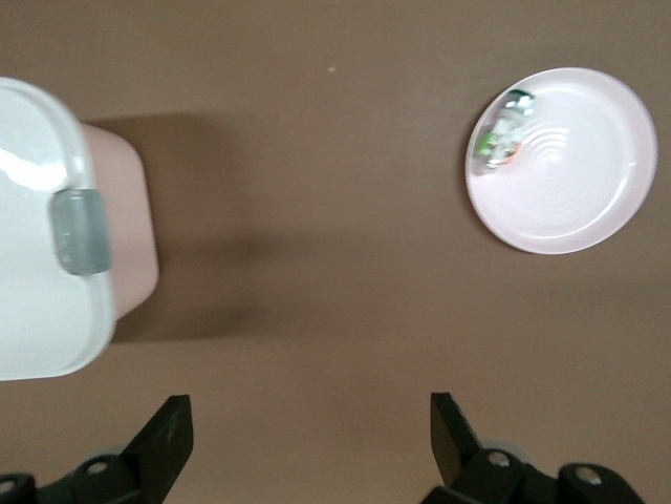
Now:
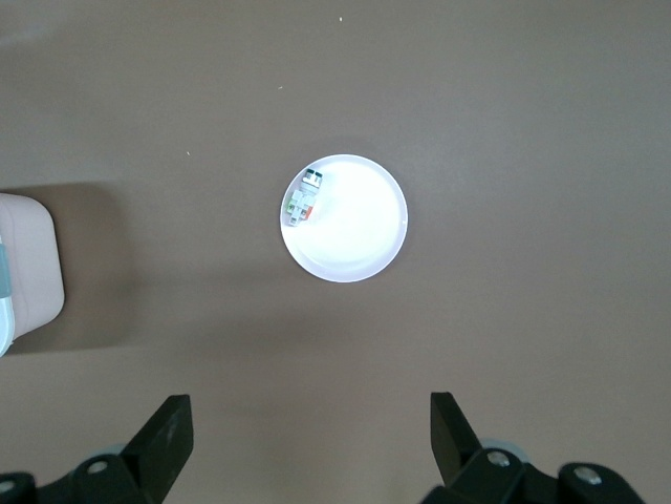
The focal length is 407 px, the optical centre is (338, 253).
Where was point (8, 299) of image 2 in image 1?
[108, 273]
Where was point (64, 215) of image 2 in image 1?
[157, 158]
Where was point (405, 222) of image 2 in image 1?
[651, 169]
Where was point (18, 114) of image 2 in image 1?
[93, 14]
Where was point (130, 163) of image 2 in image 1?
[249, 82]
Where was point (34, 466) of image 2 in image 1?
hidden
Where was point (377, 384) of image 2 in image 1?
[581, 394]
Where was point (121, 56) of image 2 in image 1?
out of view
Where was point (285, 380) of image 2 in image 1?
[453, 386]
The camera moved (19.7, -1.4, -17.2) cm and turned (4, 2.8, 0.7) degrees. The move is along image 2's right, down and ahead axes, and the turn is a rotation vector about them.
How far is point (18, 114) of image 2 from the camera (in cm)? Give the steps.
Match in image 1: (93, 14)
Lens distortion: small
Without the rotation = (93, 14) rotated by (-4, -2.8, -0.7) degrees = (72, 47)
Shift in y = 47 - 114 = -67 px
Pixels from centre = 47 - 253 = -206 px
Depth = (focal length × move down - pixels from centre × move ahead) / shift = (407 × (-1.4) - (-206) × (-17.2)) / (-67) = (-569.8 - 3543.2) / (-67) = -4113 / (-67) = 61.4 cm
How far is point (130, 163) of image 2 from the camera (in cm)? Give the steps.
Match in image 1: (249, 82)
Lens distortion: small
Without the rotation = (249, 82) rotated by (-4, -2.8, -0.7) degrees = (229, 114)
Shift in x = 229 - 130 = 99 px
Pixels from centre = 229 - 338 = -109 px
Depth = (focal length × move right - pixels from centre × move ahead) / shift = (407 × 19.7 - (-109) × (-17.2)) / 99 = (8017.9 - 1874.8) / 99 = 6143.1 / 99 = 62.1 cm
